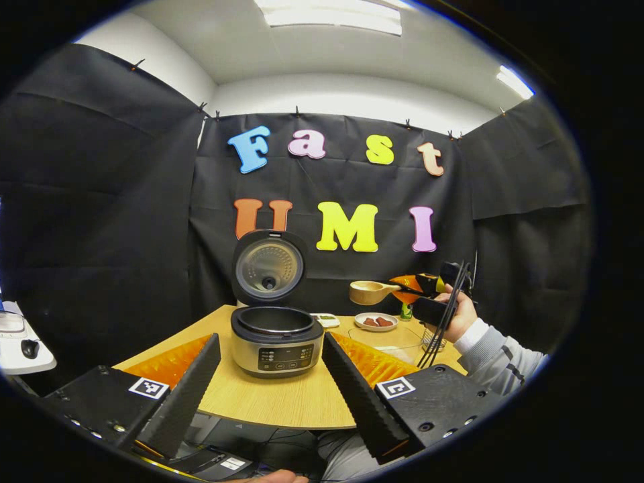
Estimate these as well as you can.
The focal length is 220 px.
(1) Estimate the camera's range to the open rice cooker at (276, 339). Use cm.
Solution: 38.9 cm
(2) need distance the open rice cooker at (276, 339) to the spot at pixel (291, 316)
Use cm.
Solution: 16.0 cm
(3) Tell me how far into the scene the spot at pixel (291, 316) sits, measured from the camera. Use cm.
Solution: 54.8 cm
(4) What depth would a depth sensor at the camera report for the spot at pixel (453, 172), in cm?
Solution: 113.4 cm
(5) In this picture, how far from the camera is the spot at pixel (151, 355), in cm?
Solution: 33.4 cm
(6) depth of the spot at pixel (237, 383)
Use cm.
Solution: 35.4 cm
